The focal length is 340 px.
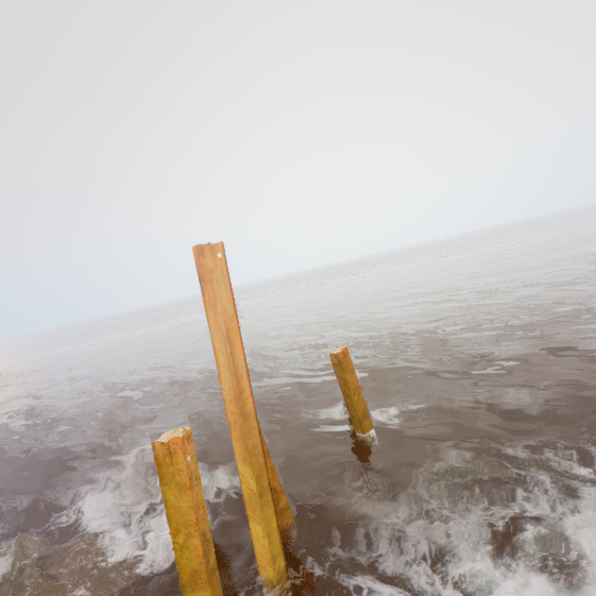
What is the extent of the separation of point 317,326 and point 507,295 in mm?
15421

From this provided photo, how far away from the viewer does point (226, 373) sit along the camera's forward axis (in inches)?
187

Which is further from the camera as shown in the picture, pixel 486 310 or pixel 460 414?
pixel 486 310

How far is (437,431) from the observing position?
957 centimetres

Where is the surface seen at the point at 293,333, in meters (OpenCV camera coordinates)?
(-0.33, 3.20, 30.47)

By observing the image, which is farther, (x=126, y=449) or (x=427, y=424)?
(x=126, y=449)

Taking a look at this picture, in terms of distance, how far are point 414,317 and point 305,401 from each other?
14.1m

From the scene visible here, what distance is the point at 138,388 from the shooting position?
23.6 meters

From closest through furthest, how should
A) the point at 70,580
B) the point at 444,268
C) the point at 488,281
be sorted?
the point at 70,580 < the point at 488,281 < the point at 444,268

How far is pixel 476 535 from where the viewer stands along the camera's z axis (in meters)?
6.00

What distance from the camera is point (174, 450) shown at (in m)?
4.51

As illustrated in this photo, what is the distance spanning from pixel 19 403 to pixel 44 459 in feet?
58.6

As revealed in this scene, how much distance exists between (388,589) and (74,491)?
1073cm

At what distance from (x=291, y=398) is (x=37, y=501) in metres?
9.17

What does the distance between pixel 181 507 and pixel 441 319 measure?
69.9 ft

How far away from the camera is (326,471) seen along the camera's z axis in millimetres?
9049

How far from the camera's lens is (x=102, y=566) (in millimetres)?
7050

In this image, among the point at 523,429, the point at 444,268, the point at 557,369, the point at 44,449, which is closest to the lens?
the point at 523,429

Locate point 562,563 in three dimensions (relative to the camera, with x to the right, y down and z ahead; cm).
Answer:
(417, 419, 513)

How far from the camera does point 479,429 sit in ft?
30.1

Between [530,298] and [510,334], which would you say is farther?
[530,298]

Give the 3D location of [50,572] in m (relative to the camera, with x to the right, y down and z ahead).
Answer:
(-5.14, 5.72, 7.22)

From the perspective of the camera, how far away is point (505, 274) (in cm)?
3514
